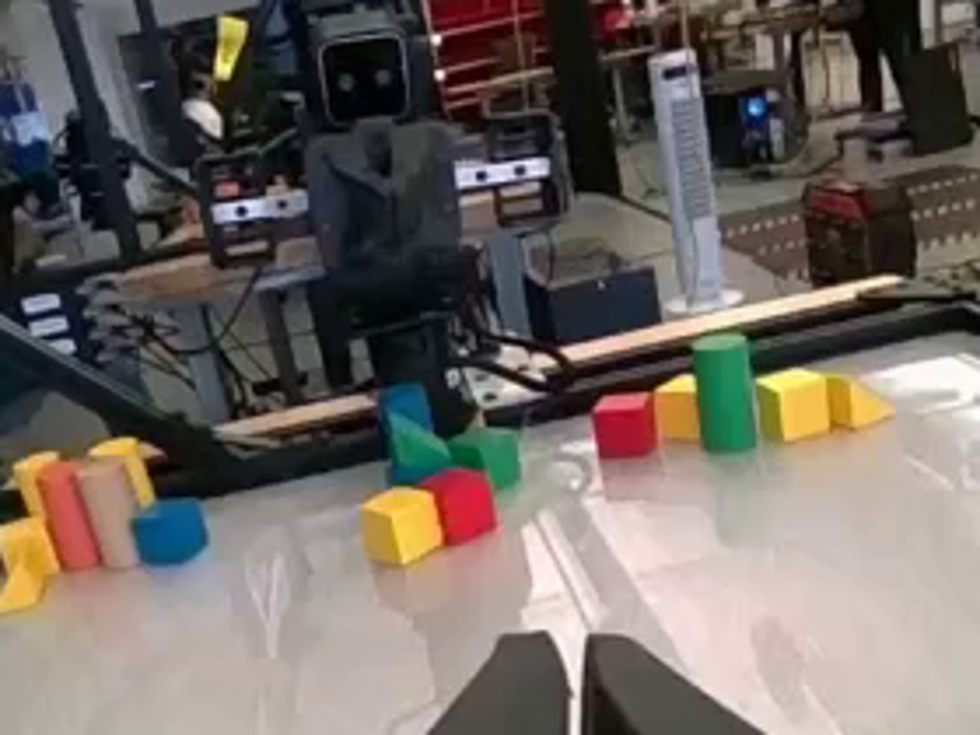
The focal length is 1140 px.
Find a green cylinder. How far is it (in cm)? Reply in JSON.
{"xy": [722, 351], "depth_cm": 63.1}
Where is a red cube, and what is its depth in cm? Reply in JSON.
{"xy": [624, 414], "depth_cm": 66.4}
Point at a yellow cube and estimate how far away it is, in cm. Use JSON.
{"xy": [397, 516], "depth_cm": 58.7}
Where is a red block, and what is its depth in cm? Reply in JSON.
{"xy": [460, 488], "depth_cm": 60.7}
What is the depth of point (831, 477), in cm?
58.2
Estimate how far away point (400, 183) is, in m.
0.551
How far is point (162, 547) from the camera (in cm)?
66.3
